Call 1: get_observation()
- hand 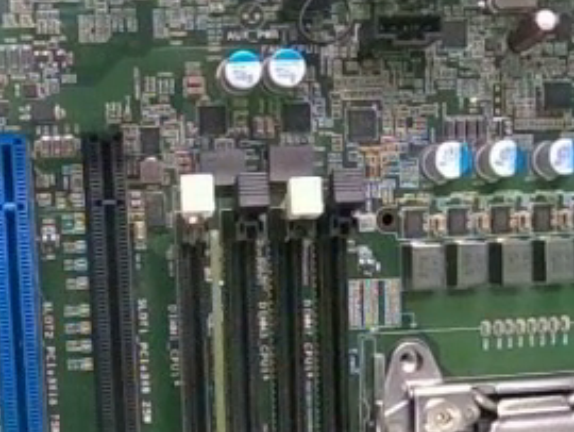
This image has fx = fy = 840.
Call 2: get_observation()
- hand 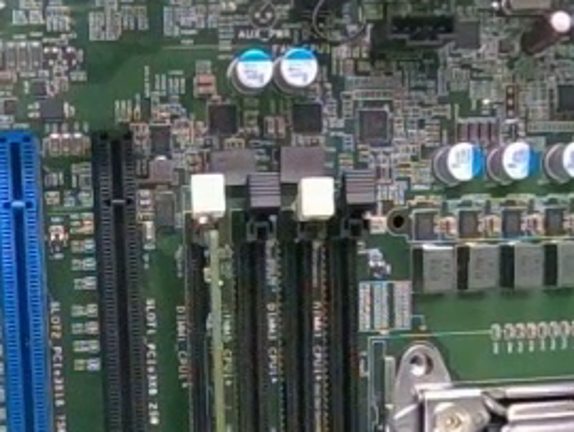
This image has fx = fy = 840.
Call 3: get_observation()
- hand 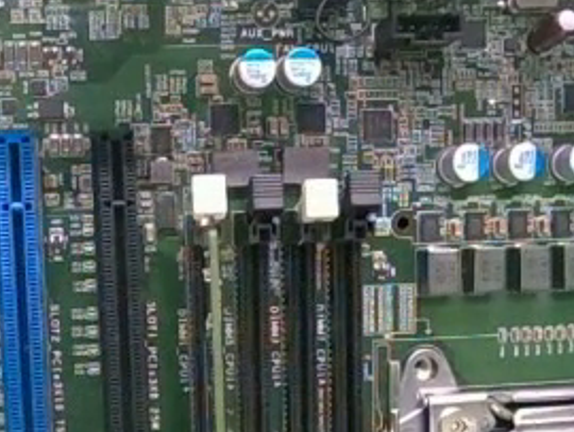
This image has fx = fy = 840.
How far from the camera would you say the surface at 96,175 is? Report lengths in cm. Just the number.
17.6
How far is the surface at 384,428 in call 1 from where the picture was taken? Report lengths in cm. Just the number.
19.0
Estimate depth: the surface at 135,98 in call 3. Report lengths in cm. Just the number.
18.0
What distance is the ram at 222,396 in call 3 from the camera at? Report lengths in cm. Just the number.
16.4
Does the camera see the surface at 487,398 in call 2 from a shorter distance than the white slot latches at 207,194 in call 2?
No.
